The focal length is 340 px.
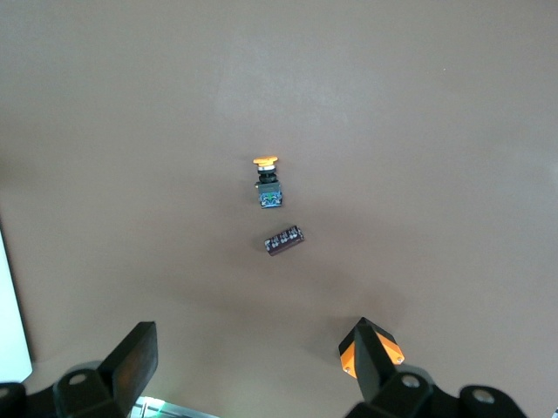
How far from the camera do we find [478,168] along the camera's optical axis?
0.54 metres

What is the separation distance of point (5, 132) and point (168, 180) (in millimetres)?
284

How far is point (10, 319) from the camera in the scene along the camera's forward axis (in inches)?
23.77

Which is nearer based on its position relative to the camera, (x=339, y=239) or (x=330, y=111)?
(x=330, y=111)

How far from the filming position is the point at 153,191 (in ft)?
1.87

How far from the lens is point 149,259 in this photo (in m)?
0.60

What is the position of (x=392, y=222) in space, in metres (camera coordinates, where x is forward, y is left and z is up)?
(0.567, -0.188, -0.020)

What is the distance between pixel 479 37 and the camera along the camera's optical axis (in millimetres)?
501

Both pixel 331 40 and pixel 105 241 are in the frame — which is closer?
pixel 331 40

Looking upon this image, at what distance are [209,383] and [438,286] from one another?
466 millimetres

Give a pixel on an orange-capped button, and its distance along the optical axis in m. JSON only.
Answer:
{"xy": [268, 186], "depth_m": 0.535}

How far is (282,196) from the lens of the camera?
56.5 centimetres

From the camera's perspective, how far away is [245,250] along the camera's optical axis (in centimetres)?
58.8

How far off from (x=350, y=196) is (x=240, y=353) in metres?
0.36

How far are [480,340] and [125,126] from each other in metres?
0.72

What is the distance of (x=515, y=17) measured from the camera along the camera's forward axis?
494 mm

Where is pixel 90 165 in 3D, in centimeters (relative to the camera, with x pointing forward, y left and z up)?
(56.6, 32.3, 7.5)

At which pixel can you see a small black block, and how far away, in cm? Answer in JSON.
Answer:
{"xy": [285, 239], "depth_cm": 55.6}

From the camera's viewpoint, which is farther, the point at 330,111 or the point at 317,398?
the point at 317,398
